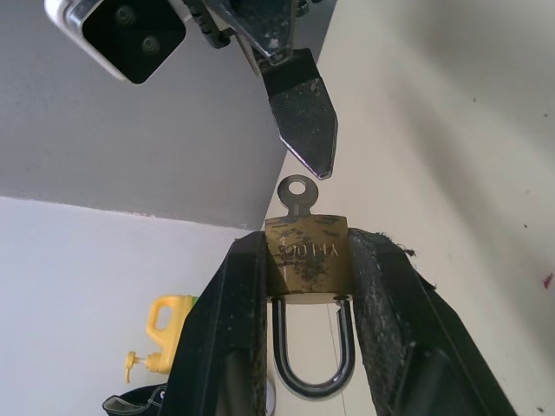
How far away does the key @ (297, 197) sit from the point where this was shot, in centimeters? About 10.9 centimeters.
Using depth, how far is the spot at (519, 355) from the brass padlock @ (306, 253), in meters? About 0.133 meters.
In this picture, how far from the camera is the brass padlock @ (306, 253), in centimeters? About 9.1 centimeters.
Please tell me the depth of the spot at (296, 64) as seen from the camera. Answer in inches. About 5.4 inches.
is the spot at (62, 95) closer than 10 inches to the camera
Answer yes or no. No.
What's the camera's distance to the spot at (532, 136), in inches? About 6.4 inches.
